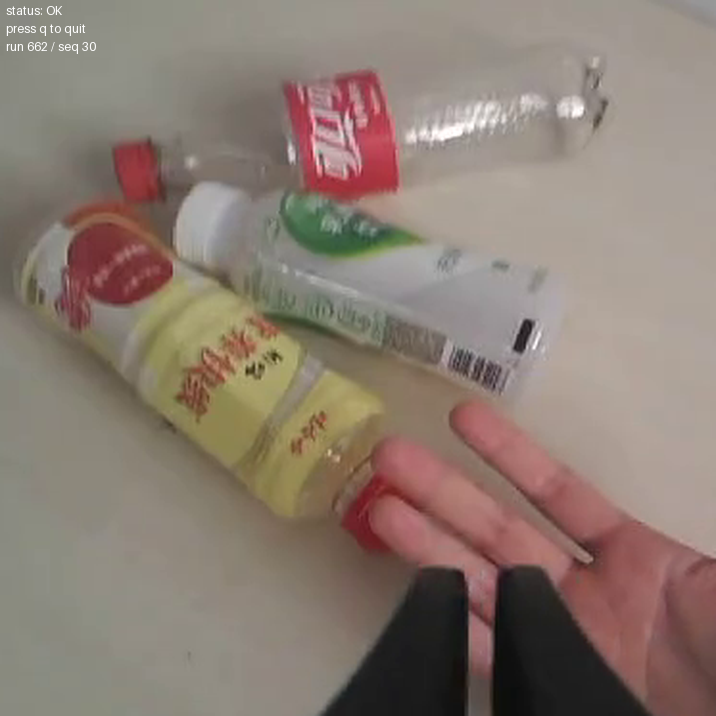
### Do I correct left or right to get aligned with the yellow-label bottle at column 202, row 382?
Left, no doubt.

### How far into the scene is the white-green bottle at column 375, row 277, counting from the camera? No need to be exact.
About 39 cm from the camera.

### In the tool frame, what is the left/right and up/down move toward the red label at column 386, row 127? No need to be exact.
4 cm left and 3 cm up should do it.

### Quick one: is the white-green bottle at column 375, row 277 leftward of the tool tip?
yep

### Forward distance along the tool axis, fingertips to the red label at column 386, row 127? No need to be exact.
Roughly 35 cm ahead of the tips.

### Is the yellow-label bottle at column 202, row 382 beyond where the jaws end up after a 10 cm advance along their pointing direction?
yep

